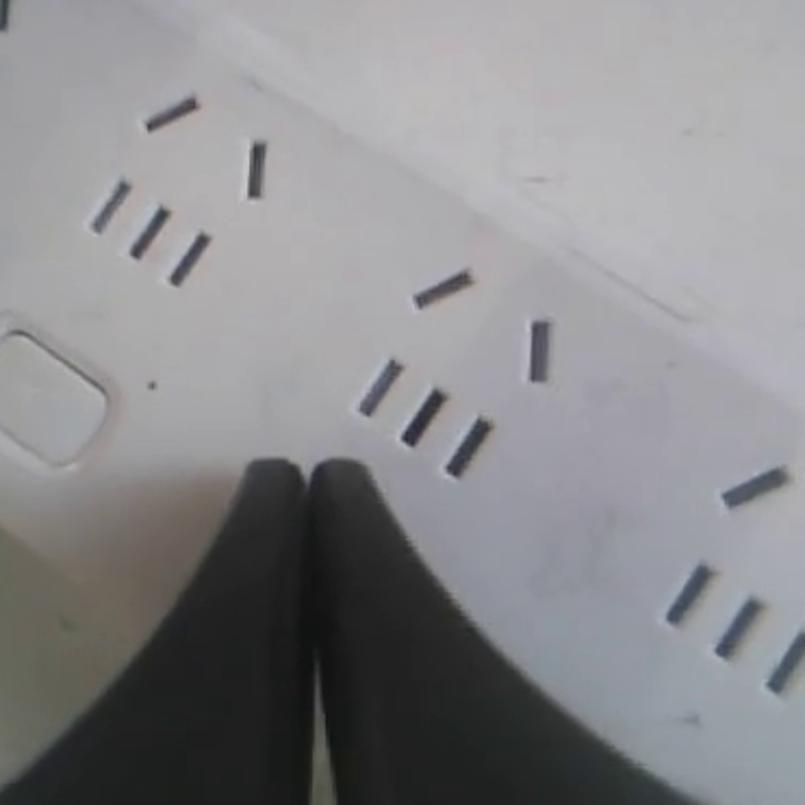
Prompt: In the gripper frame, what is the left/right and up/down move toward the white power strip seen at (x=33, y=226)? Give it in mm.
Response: 33 mm left, then 34 mm up

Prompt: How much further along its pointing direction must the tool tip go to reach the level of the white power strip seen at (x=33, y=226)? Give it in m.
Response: 0.036 m

